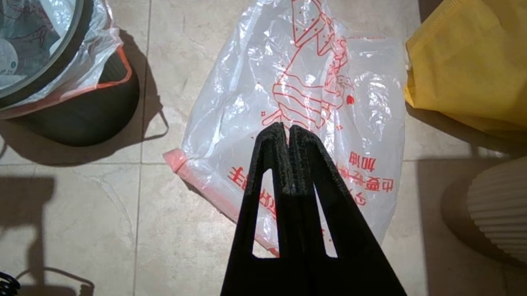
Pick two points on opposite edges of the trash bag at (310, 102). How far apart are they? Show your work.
True size ~ 32.7 cm
Edge pixels: (219, 53), (402, 151)
Apparent size = sqrt((402 - 219)**2 + (151 - 53)**2) = 208 px
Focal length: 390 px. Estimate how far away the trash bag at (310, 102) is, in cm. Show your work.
Distance = focal length * true size / apparent size = 390 * 32.7 / 208 = 61.3 cm
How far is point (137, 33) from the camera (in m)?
0.722
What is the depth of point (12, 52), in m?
0.548
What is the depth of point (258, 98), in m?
0.630
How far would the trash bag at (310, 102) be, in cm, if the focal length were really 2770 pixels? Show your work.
Distance = focal length * true size / apparent size = 2770 * 32.7 / 208 = 435.5 cm
